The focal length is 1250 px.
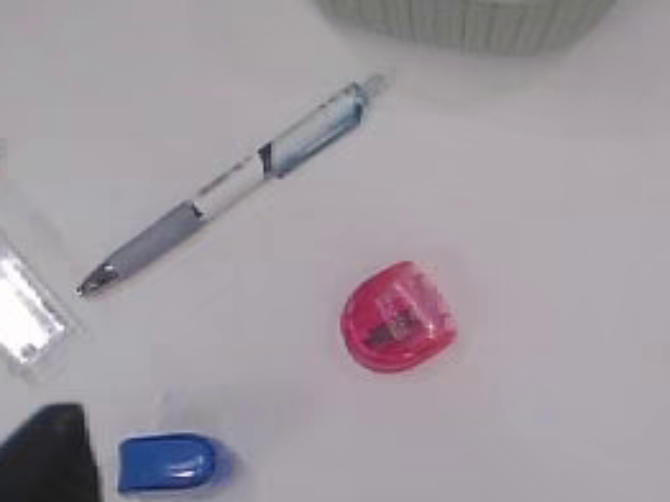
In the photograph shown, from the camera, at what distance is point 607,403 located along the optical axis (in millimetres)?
484

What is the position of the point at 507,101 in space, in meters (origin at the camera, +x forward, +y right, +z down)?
(0.520, 0.072, -0.063)

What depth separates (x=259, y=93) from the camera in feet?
1.728

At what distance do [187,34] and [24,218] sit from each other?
0.103 meters

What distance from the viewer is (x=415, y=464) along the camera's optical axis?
0.483 meters

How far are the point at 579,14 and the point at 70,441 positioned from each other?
1.256 ft

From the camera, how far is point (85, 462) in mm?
114

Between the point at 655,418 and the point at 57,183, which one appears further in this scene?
the point at 57,183

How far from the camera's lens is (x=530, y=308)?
0.496 metres

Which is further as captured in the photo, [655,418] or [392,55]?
[392,55]

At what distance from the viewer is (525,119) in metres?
0.517

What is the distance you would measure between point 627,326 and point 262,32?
7.73 inches

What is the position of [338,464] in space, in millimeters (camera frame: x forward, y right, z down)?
(485, 2, 81)

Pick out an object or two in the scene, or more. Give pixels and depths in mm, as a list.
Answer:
- red pencil sharpener [402,321]: 482 mm

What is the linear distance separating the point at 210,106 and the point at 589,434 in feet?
0.668

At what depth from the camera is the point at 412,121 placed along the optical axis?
0.520 meters

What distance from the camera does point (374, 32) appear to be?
1.740ft
